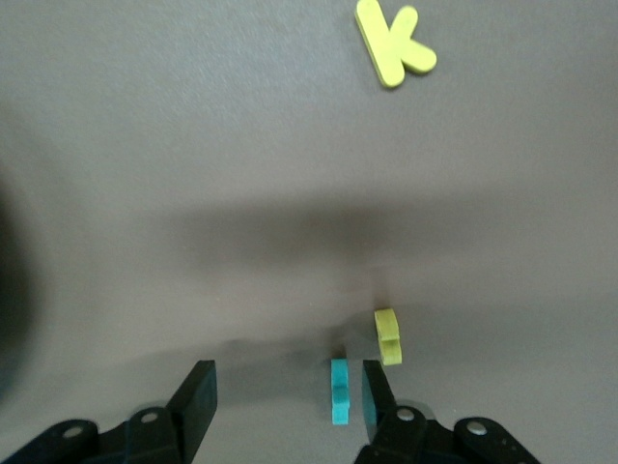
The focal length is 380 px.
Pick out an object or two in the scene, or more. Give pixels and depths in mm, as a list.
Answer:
- small yellow letter [386, 336]: 163 mm
- teal letter [338, 392]: 178 mm

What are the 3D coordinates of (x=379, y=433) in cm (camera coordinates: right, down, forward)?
(1.9, 5.4, 10.3)

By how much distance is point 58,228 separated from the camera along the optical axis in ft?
0.537

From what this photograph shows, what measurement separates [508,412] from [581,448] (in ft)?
0.155

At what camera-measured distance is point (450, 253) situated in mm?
170

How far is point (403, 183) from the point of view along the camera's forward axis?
16.2 centimetres

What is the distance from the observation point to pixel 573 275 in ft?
0.568

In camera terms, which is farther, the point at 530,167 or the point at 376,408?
the point at 530,167

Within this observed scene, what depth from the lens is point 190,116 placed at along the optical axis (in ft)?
0.505

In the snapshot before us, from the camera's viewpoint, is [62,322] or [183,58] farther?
[62,322]

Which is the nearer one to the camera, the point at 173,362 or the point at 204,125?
the point at 204,125

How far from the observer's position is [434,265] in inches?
6.73

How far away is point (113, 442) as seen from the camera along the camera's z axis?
107 mm

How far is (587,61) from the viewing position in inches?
5.92

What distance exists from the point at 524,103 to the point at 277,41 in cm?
10.5

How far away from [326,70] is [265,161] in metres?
0.045

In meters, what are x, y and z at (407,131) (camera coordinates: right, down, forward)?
(0.040, -0.044, 0.156)

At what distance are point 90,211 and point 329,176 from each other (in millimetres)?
105
